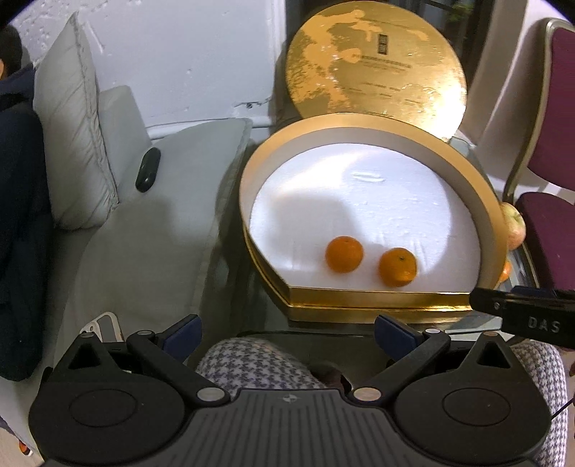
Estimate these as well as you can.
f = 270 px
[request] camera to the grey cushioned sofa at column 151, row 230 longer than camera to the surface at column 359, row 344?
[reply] no
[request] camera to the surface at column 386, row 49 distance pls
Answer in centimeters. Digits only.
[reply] 39
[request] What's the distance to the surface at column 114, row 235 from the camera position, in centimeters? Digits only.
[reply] 38
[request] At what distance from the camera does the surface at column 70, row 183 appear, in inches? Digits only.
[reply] 15
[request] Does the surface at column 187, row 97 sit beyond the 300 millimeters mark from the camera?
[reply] yes
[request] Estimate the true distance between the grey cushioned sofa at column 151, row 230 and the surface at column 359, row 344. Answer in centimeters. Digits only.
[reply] 58
